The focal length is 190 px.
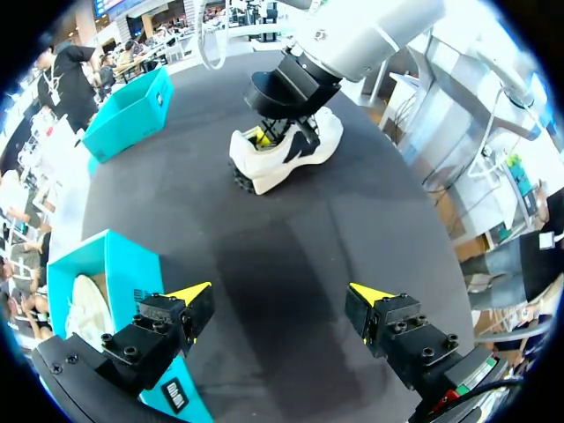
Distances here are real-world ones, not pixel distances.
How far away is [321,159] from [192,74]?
0.845 m

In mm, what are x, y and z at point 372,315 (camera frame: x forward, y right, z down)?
(75, 45, 50)

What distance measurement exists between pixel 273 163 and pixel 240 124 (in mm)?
235

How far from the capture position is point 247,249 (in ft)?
1.045

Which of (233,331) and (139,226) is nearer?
(233,331)

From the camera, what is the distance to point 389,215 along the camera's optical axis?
350 mm

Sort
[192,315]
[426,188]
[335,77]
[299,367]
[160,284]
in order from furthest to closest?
[426,188] → [160,284] → [299,367] → [335,77] → [192,315]

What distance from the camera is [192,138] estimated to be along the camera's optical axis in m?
0.438

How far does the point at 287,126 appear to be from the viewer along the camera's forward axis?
0.269m

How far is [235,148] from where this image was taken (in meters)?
0.284

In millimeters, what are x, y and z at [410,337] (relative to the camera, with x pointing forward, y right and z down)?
(49, 51, 48)

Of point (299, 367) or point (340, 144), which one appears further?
point (340, 144)

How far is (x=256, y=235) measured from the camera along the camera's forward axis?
0.329 metres

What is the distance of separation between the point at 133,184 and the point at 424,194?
0.763 metres

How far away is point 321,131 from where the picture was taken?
348 mm

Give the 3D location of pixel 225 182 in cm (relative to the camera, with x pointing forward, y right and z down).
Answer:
(37.6, -11.6, -6.9)

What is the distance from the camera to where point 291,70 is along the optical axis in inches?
6.98

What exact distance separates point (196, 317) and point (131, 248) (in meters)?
0.249

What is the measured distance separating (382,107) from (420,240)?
6.985ft

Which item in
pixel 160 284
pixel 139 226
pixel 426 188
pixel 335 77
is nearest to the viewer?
pixel 335 77

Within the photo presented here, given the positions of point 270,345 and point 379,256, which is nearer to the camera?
point 270,345

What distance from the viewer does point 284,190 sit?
0.369 metres

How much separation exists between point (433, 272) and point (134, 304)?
1.825ft
